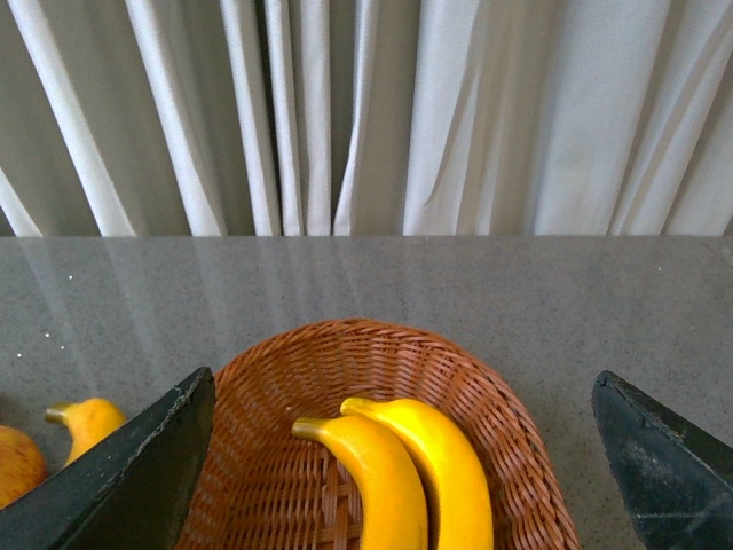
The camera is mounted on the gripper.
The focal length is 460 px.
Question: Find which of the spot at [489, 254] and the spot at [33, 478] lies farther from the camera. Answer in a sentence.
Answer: Between the spot at [33, 478] and the spot at [489, 254], the one that lies farther from the camera is the spot at [489, 254].

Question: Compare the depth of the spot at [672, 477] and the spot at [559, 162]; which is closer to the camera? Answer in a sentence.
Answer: Weighing the spot at [672, 477] against the spot at [559, 162] for camera distance, the nearer is the spot at [672, 477].

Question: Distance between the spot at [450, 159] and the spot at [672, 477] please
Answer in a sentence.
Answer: Going straight from the spot at [450, 159] to the spot at [672, 477] covers 53.7 cm.

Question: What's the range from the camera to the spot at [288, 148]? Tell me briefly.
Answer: The spot at [288, 148] sits 59.3 cm from the camera.

